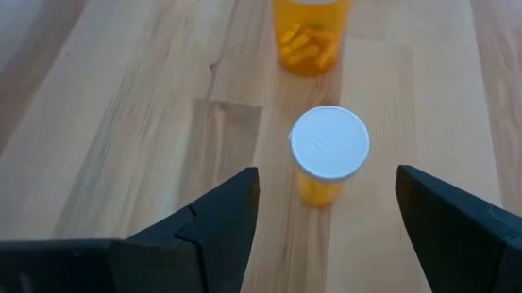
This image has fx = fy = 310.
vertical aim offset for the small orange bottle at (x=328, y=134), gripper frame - Up: 17 mm
